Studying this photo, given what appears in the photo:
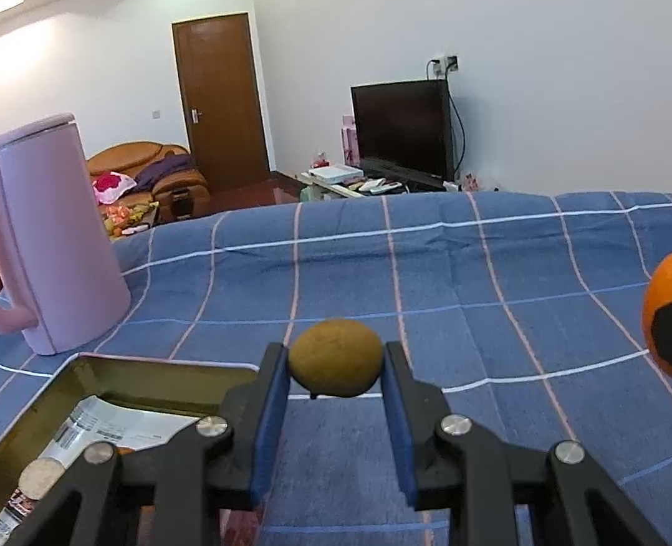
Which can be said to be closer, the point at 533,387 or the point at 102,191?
the point at 533,387

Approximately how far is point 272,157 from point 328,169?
226.6 centimetres

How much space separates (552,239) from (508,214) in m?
0.051

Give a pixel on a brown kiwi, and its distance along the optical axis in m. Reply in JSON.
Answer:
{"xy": [336, 358], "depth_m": 0.108}

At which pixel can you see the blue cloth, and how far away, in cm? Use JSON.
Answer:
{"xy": [407, 267], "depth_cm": 34.0}

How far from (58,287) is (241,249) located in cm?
18.9

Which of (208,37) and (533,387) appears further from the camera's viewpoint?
(208,37)

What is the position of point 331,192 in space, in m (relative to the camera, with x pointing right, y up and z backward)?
(-0.023, 0.461, -2.167)

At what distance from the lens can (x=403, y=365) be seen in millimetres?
105

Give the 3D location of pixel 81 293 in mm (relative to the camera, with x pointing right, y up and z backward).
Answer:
(-242, -22, -305)

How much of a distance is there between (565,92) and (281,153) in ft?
11.171

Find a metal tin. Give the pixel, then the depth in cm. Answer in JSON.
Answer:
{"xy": [95, 379], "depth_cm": 22.2}

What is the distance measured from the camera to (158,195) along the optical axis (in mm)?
2853

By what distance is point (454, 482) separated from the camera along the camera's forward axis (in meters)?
0.067

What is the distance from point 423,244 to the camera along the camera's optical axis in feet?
1.130

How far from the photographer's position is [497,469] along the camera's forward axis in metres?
0.064

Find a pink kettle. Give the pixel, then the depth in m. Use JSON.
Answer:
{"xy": [38, 236], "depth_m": 0.261}

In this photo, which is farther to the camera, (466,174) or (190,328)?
(466,174)

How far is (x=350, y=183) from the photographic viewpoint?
2.041 metres

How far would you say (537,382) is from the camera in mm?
214

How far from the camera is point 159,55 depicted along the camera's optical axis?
10.809ft
